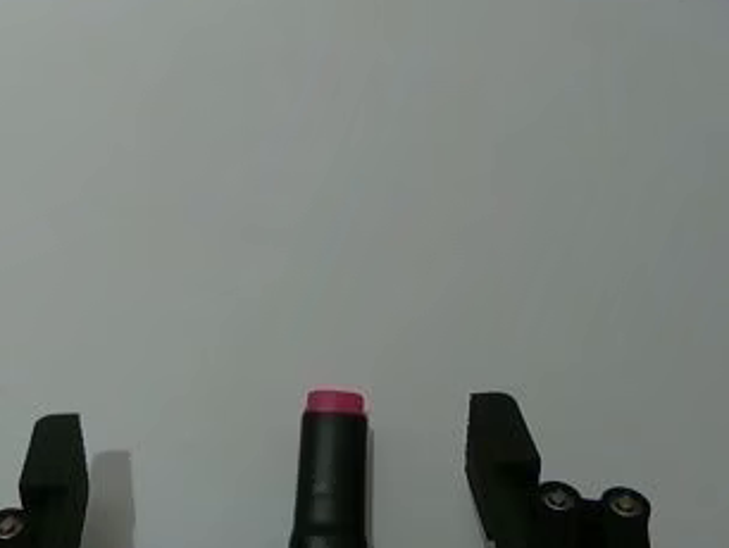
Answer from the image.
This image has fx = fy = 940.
Prompt: distance from camera to the red-tipped pen at (329,520) (mm)? Use a full sentence.
Response: The range from the camera to the red-tipped pen at (329,520) is 204 mm.

Prompt: How much distance lies between the spot at pixel (482,179) and the red-tipped pen at (329,520), point to point (mm)? Use a full sentence.
Response: Between the spot at pixel (482,179) and the red-tipped pen at (329,520), the distance is 108 mm.

Prompt: The spot at pixel (603,172) is how far from the camera (mm)? Use a full sentence.
Response: Relative to the camera, the spot at pixel (603,172) sits at a depth of 269 mm.

Prompt: please estimate depth for the spot at pixel (539,294)
I need it in mm. Use a full sentence.
Response: The z-distance from the camera to the spot at pixel (539,294) is 255 mm.

